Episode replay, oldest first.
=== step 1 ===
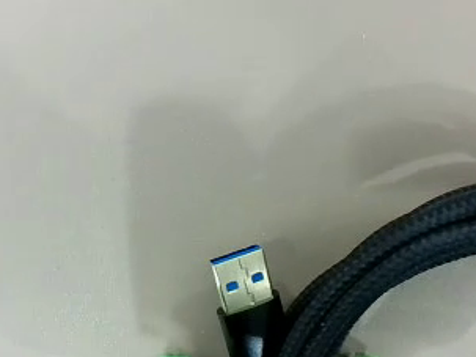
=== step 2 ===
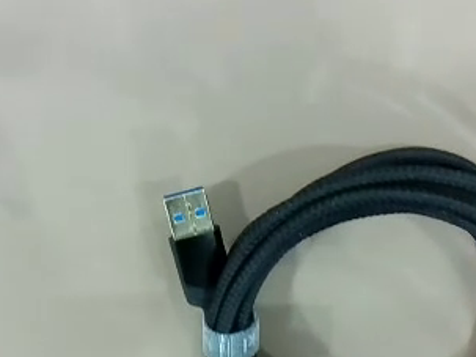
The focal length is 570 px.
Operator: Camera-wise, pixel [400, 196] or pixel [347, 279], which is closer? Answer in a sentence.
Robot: The nearer one is pixel [400, 196].
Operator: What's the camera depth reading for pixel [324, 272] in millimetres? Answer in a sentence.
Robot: I'd estimate 177mm.
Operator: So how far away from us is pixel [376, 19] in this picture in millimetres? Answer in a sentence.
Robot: I'd estimate 152mm.
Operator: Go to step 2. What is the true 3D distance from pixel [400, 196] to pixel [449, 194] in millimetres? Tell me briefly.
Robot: Roughly 14mm.
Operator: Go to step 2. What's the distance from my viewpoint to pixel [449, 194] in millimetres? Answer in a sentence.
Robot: It's roughly 142mm from the lens.
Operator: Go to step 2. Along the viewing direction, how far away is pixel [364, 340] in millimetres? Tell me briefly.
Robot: Maybe 183mm.
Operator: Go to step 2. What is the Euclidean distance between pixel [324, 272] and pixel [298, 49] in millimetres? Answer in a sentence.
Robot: I'd say 69mm.
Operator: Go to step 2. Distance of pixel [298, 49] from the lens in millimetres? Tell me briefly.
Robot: Looks like 157mm.
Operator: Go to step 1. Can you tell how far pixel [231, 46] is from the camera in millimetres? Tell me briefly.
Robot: Depth: 129mm.
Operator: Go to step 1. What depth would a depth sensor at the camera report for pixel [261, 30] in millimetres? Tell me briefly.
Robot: 128mm.
